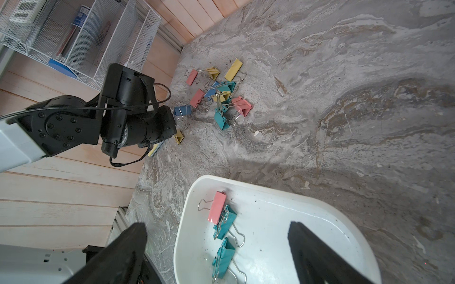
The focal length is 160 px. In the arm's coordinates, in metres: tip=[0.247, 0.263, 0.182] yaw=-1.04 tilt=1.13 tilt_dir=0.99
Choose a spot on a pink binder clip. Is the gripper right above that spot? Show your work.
Pink binder clip: pixel (242, 105)
Spot straight below the gripper: (310, 230)
Gap right in the picture ≈ -0.076 m
Gap up in the picture ≈ 0.220 m
Picture right, in the arm's axes = (cos(yaw), sin(yaw)) = (cos(-1.04), sin(-1.04)) = (0.506, -0.862)
Picture up, in the arm's axes = (-sin(yaw), cos(yaw)) = (0.862, 0.506)
Move = gap right × picture right + gap up × picture up = -0.076 × (0.506, -0.862) + 0.220 × (0.862, 0.506) = (0.151, 0.177) m
New position = tip + move = (0.247, 0.263) + (0.151, 0.177) = (0.398, 0.440) m
Length of the move = √(0.151² + 0.177²) = 0.233 m
Lined up (within 0.02 m)? 0.233 ≥ 0.02, so no
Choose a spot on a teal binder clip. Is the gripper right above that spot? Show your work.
Teal binder clip: pixel (228, 216)
Spot straight below the gripper: (310, 230)
Gap right in the picture ≈ -0.115 m
Gap up in the picture ≈ 0.018 m
Picture right, in the arm's axes = (cos(yaw), sin(yaw)) = (cos(-1.04), sin(-1.04)) = (0.506, -0.862)
Picture up, in the arm's axes = (-sin(yaw), cos(yaw)) = (0.862, 0.506)
Move = gap right × picture right + gap up × picture up = -0.115 × (0.506, -0.862) + 0.018 × (0.862, 0.506) = (-0.043, 0.108) m
New position = tip + move = (0.247, 0.263) + (-0.043, 0.108) = (0.204, 0.371) m
Length of the move = √((-0.043)² + 0.108²) = 0.116 m
Lined up (within 0.02 m)? 0.116 ≥ 0.02, so no
